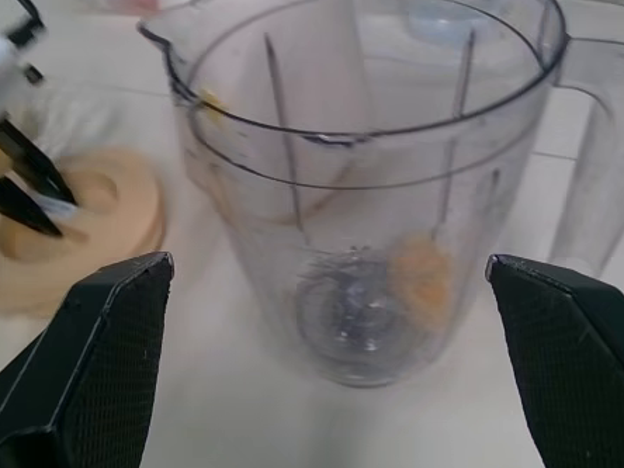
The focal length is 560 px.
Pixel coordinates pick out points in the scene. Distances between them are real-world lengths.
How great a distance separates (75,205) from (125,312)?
1.030 ft

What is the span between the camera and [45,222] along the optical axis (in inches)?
13.16

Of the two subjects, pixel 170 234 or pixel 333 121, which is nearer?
pixel 333 121

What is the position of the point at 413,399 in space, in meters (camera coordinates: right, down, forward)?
(0.050, 0.081, 0.276)

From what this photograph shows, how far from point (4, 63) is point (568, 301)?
27.4cm

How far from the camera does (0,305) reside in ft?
1.075

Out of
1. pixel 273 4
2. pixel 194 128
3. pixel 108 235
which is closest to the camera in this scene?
pixel 194 128

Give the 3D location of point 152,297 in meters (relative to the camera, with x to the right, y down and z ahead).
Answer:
(-0.026, 0.010, 0.089)

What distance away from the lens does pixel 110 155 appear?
39.9 cm

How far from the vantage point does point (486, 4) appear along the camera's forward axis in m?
0.205

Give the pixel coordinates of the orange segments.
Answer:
[422, 274]

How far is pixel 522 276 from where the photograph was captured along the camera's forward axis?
91 mm

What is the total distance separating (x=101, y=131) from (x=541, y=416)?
1.469 ft

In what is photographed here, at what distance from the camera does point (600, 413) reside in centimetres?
6.7

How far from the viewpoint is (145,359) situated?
8.3 centimetres

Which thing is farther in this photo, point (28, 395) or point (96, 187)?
point (96, 187)

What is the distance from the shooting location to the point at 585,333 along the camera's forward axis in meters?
0.071

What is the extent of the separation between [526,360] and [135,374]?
2.33 inches
